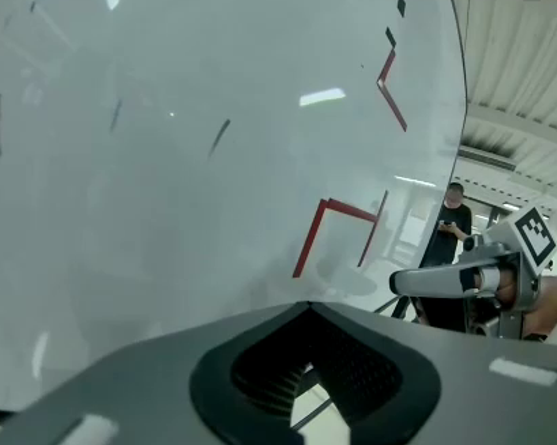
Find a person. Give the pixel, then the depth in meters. (454, 219), 1.76m
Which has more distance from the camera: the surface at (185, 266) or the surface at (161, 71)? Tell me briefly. The surface at (185, 266) is the more distant one.
